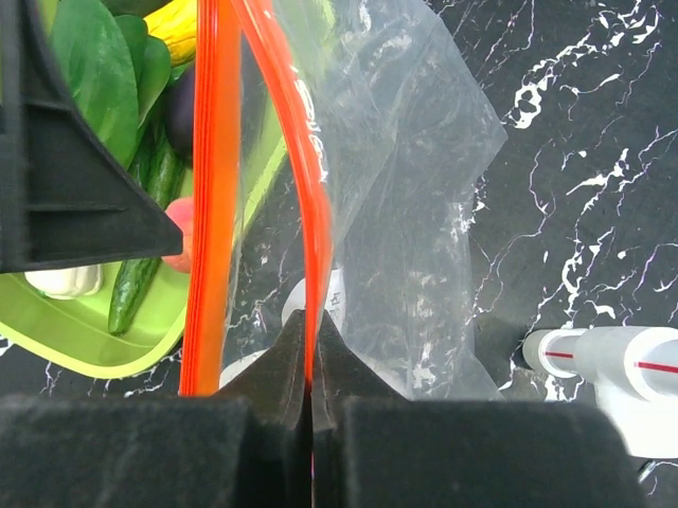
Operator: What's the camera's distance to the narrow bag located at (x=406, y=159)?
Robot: about 405 millimetres
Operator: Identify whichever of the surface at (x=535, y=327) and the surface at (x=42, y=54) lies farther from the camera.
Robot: the surface at (x=535, y=327)
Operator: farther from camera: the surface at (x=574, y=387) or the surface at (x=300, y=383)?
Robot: the surface at (x=574, y=387)
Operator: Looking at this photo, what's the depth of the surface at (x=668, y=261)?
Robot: about 380 millimetres
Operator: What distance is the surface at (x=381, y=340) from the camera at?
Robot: about 383 millimetres
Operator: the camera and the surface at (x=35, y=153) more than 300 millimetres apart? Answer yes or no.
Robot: no
